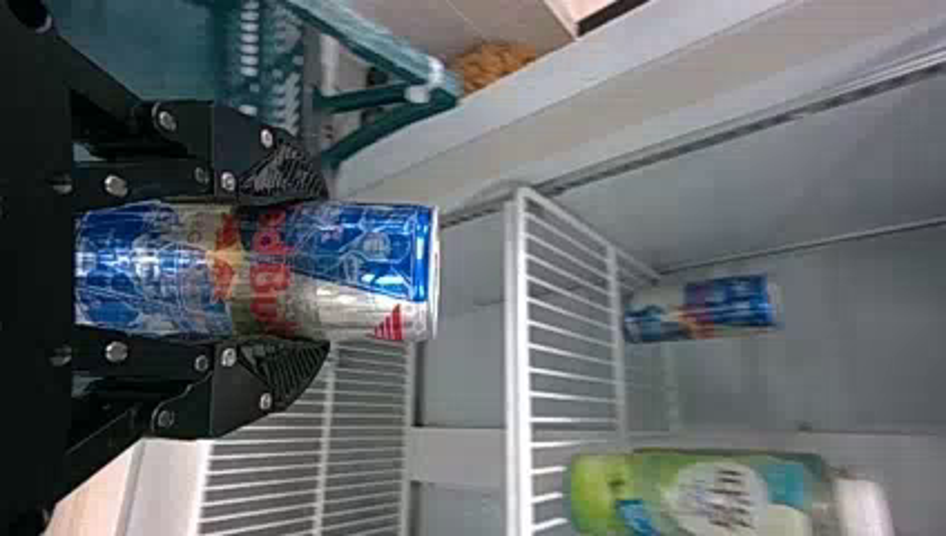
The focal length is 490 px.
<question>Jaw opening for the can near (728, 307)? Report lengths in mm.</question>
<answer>50mm.</answer>
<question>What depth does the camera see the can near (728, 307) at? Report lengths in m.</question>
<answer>0.414m.</answer>
